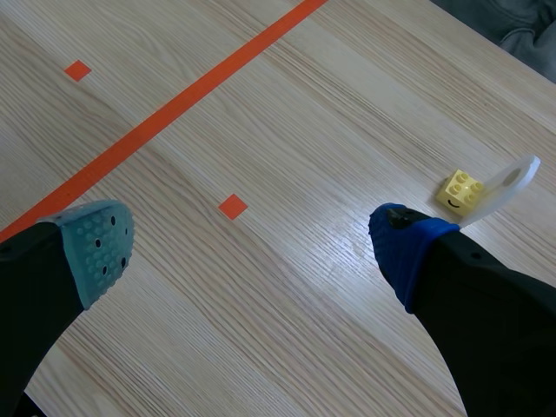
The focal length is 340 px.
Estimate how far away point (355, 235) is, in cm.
32.6
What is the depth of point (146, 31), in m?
0.38
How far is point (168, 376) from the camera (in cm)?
26.0
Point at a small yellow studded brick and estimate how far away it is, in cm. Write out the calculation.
Pixel: (460, 193)
Endpoints: (450, 208), (470, 177)
Span in the image = √((470 − 450)² + (208 − 177)²) = 37 px
Actual span ≈ 3.8 cm
Distance = focal length × actual span / span in the image = 340 × 3.8 / 37 = 34.9 cm
